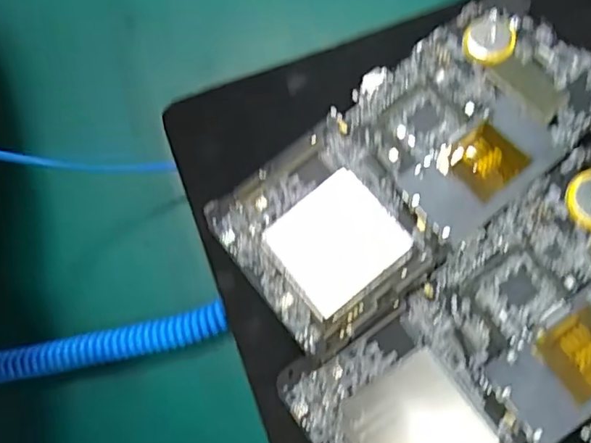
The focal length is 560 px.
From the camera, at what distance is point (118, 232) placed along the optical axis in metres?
0.256

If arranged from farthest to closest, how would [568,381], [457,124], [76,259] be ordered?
1. [76,259]
2. [457,124]
3. [568,381]

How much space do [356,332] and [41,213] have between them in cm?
14.4

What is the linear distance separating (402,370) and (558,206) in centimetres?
8.1

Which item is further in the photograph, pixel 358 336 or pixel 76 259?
pixel 76 259

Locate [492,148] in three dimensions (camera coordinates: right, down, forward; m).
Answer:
(0.073, -0.027, 0.201)

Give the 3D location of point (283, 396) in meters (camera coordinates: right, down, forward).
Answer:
(-0.004, 0.062, 0.201)

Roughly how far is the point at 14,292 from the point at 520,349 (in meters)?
0.208

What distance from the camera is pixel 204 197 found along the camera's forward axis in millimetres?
221

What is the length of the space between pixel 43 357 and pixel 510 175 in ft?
0.621

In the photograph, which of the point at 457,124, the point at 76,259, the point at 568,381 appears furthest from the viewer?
the point at 76,259

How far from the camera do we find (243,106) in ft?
0.760

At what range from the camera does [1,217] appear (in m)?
0.246

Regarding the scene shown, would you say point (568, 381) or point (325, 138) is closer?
point (568, 381)

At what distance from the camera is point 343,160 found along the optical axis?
0.706ft

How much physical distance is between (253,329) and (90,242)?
9.1cm

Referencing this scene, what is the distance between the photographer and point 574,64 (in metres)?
0.205

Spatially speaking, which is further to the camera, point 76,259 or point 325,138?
point 76,259

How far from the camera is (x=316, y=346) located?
0.194 m

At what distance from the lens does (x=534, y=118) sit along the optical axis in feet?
0.658

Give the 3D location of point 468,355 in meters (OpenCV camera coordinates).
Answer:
(0.061, 0.047, 0.191)

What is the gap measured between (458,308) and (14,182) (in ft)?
0.602

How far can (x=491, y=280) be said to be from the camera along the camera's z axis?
0.193 meters
